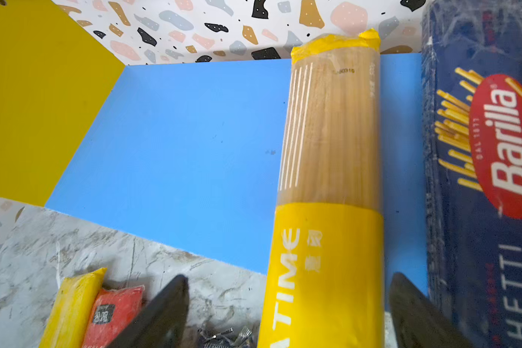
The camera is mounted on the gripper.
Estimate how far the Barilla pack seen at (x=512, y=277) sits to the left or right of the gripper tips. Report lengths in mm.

It's 102 mm right.

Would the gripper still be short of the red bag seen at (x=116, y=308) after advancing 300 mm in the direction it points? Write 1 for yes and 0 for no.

0

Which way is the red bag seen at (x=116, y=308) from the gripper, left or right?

My answer: left.

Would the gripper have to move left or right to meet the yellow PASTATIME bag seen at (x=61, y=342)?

I'd say left.

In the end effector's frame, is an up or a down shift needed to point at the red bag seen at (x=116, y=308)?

Go down.

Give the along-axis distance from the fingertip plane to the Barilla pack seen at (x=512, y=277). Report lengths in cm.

1.3 cm more.

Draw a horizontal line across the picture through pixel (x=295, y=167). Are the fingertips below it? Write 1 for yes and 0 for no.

1.

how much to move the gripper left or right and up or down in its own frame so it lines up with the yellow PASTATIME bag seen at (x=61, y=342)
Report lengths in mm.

Go 308 mm left and 294 mm down.

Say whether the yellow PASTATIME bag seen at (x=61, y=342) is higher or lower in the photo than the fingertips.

The yellow PASTATIME bag seen at (x=61, y=342) is lower in the photo.

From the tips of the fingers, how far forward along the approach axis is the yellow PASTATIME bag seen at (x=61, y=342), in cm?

Roughly 13.3 cm ahead of the tips.

